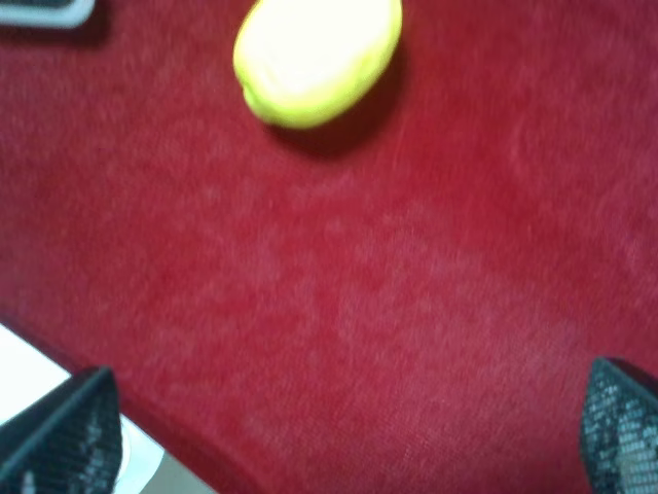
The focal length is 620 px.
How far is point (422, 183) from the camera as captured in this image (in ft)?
1.09

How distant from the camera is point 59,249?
0.32 m

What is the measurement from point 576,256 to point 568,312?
0.102 ft

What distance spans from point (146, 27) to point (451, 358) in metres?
0.23

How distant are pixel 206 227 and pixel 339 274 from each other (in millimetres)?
74

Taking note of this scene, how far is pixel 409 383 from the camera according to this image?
0.35 metres

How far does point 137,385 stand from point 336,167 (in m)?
0.16

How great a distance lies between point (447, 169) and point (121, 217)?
17.1 centimetres

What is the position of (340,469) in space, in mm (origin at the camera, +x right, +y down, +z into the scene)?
(6, 124, 354)

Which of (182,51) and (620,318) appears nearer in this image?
(182,51)

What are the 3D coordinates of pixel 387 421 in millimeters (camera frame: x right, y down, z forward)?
(31, 97, 351)

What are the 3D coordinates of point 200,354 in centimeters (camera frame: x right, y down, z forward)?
(-6.9, 5.7, 33.5)

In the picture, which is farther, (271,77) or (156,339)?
(156,339)

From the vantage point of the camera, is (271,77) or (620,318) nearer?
(271,77)

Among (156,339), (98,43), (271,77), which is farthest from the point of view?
(156,339)

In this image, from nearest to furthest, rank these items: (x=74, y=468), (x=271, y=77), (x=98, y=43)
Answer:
(x=74, y=468) < (x=271, y=77) < (x=98, y=43)

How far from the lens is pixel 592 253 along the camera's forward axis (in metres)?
0.34

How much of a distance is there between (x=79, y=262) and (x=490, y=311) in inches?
8.63

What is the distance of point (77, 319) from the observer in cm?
32.6

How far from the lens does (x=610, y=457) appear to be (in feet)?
0.34

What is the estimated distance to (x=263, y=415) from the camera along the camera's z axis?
34.4 cm

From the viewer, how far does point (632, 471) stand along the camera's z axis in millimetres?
95

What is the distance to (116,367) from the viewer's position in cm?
33.2
